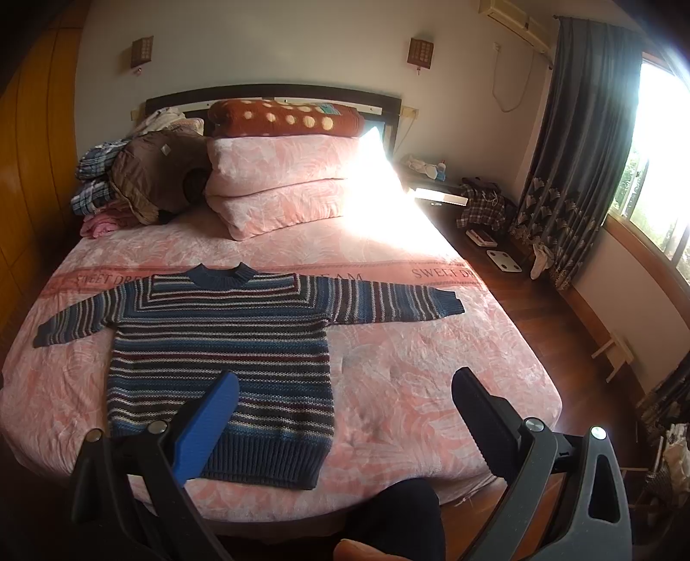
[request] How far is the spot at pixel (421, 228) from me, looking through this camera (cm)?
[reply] 111.2
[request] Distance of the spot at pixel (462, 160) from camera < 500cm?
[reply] yes
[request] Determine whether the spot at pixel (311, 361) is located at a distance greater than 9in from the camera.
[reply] yes
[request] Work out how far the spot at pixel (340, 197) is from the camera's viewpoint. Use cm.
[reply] 100.4
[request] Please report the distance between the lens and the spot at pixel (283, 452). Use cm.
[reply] 37.5
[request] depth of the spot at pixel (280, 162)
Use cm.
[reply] 75.7
